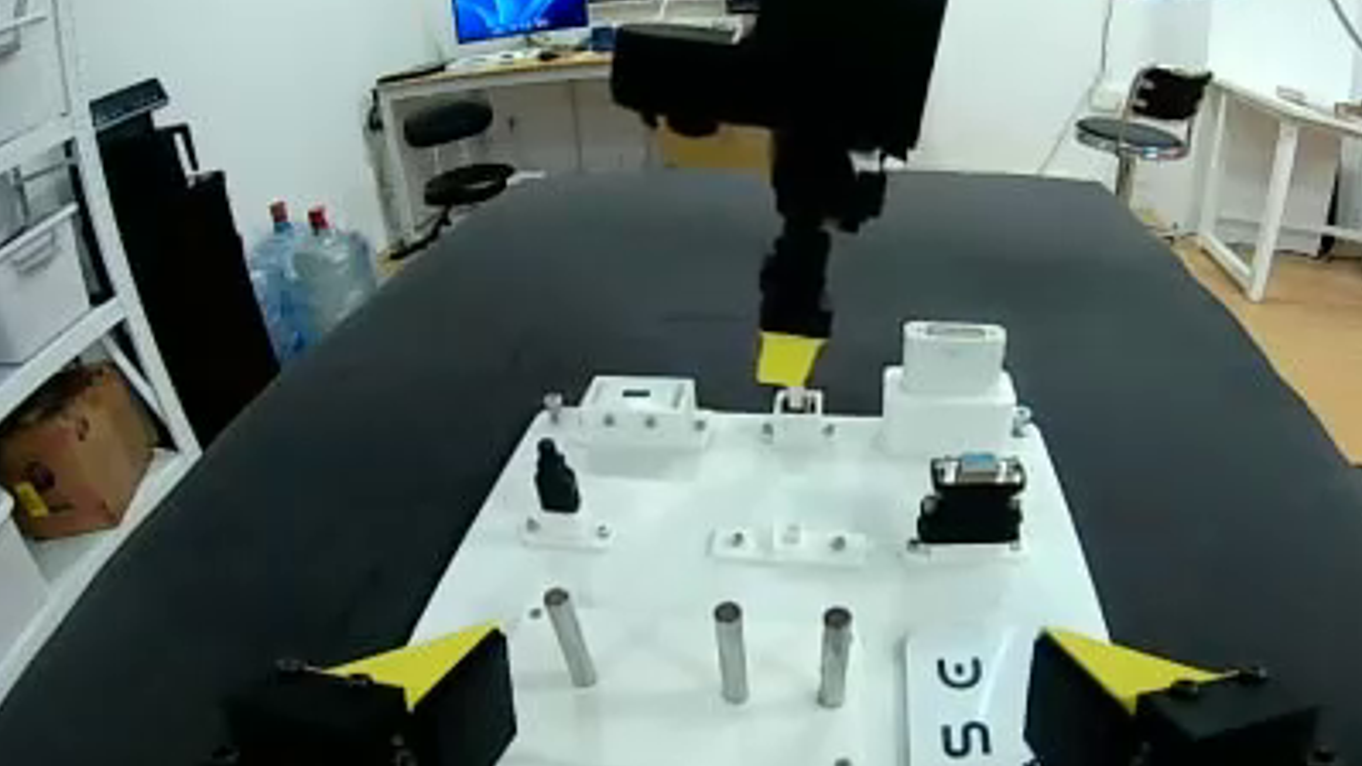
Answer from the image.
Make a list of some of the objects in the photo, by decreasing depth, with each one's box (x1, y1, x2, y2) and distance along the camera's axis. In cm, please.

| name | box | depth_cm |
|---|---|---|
| black stool | [387, 99, 513, 260] | 206.5 |
| black stool | [1075, 65, 1211, 209] | 183.4 |
| metal peg | [715, 602, 749, 704] | 20.1 |
| metal peg | [818, 605, 852, 708] | 19.2 |

